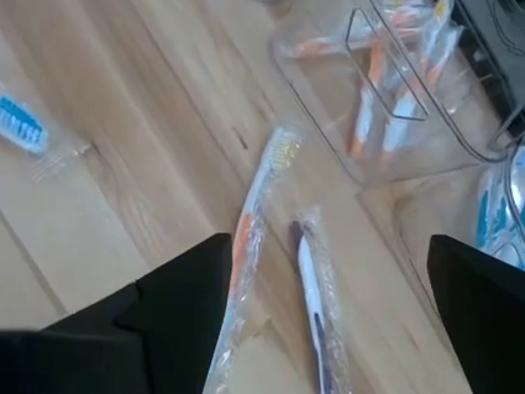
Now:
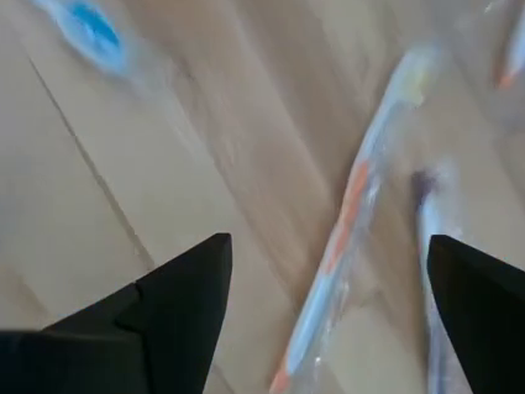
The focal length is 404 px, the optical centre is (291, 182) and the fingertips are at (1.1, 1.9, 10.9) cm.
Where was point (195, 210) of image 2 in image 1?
[108, 267]
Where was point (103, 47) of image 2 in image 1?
[25, 131]
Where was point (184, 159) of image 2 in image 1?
[96, 223]
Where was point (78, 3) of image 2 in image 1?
[3, 97]
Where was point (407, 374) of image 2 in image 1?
out of view
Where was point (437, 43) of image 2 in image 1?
[300, 121]
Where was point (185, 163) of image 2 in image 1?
[98, 226]
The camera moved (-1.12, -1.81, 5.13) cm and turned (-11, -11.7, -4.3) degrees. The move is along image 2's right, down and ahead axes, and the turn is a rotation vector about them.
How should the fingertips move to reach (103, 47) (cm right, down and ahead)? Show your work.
In image 1: (25, 131)
Lens distortion: small, but there's too little parallax to triangulate reliably
Depth ≈ 15.5 cm
Right of the camera = (x - centre x) * depth / focal length = (103 - 291) * 15.5 / 404 = -7.2 cm
Down from the camera = (y - centre y) * depth / focal length = (47 - 182) * 15.5 / 404 = -5.2 cm
From the fingertips = (right, down, depth) - fingertips = (-7.2, -5.2, 15.5) - (1.1, 1.9, 10.9) = (-8.3, -7.1, 4.6) cm
Is that point where the fingertips would close? no
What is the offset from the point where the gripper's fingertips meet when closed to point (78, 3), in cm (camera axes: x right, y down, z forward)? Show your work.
In image 1: (3, 97)
Lens distortion: small
Without the rotation = (3, 97) rotated by (11, 11.7, 4.3) degrees = (109, 9)
Shift in x = 109 - 78 = 31 px
Pixels from centre = 109 - 291 = -182 px
Depth = (focal length * move right - pixels from centre * move ahead) / shift = (404 * (-1.12) - (-182) * 5.13) / 31 = (-452.48 - (-933.66)) / 31 = 481.18 / 31 = 15.5 cm
Right of the camera ≈ -8.3 cm
Down from the camera ≈ -7.0 cm
From the fingertips = (right, down, depth) - fingertips = (-8.3, -7.0, 15.5) - (1.1, 1.9, 10.9) = (-9.4, -8.9, 4.6) cm
Is that point where the fingertips would close? no
